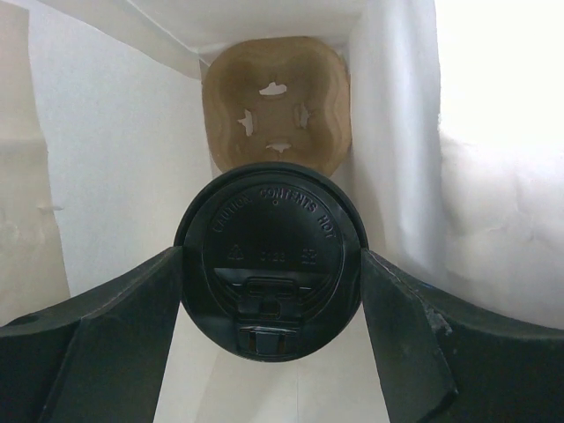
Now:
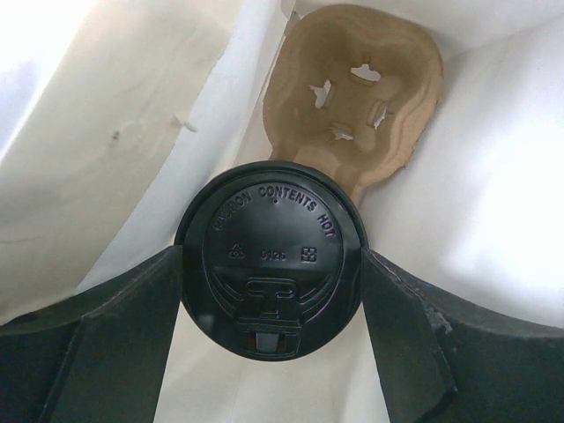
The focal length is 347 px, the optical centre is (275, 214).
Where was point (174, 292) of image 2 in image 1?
on the gripper
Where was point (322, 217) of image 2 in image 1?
moved
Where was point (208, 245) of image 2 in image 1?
moved
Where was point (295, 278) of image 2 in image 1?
moved
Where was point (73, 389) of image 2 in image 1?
on the gripper
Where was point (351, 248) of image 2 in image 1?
moved
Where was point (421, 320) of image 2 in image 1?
on the gripper
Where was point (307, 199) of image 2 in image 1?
moved
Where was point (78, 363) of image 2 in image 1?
on the gripper
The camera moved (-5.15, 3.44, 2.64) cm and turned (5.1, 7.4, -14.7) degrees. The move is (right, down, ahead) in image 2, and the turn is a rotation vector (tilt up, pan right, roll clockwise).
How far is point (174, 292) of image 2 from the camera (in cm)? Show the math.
Same point in image 1: it moves with the camera, so can't triangulate
Depth ≈ 13.0 cm
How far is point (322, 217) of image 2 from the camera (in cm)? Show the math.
Same point in image 1: it moved, so can't triangulate
Depth ≈ 14.2 cm
